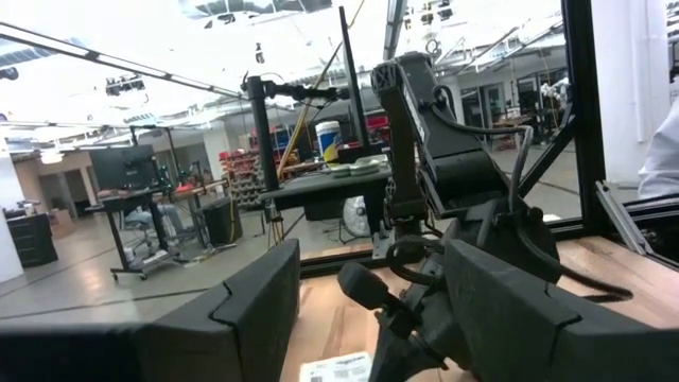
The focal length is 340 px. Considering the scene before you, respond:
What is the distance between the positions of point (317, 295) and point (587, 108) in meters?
0.627

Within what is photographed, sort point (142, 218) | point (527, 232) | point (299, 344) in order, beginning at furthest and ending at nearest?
point (142, 218) > point (299, 344) > point (527, 232)

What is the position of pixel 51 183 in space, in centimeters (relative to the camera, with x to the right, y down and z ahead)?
(-387.0, -15.0, 451.5)

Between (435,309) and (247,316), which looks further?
(435,309)

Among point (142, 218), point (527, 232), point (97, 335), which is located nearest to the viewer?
point (97, 335)

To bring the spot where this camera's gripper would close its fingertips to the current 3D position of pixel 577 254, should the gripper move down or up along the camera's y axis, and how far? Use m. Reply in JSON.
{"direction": "down", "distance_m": 0.091}

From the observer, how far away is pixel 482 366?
0.083 meters

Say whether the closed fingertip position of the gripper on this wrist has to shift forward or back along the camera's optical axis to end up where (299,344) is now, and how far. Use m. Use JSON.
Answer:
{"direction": "forward", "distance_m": 0.406}

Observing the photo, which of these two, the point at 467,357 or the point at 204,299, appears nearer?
the point at 204,299

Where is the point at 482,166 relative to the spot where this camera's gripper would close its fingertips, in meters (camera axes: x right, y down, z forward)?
(0.123, -0.046, 0.216)

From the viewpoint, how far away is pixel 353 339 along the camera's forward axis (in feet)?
1.660

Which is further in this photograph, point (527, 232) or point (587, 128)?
point (587, 128)

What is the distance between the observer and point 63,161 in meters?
4.541

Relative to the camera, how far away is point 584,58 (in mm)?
624

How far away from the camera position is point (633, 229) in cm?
60.3

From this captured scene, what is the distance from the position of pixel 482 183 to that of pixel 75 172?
563.6cm

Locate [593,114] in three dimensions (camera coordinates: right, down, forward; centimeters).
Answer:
(47.2, -15.1, 63.9)

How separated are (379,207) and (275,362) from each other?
693mm

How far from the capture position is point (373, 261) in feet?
2.413

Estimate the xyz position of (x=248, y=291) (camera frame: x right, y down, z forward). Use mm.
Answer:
(-19, 20, 70)

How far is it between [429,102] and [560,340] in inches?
13.77

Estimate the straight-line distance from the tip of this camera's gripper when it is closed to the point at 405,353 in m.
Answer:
0.267

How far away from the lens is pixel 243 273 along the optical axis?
7.7 centimetres

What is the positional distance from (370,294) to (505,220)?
14.4 cm

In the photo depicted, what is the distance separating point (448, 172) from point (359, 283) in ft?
0.453

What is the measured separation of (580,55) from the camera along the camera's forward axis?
2.050 feet

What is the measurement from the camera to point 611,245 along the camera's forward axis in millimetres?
624
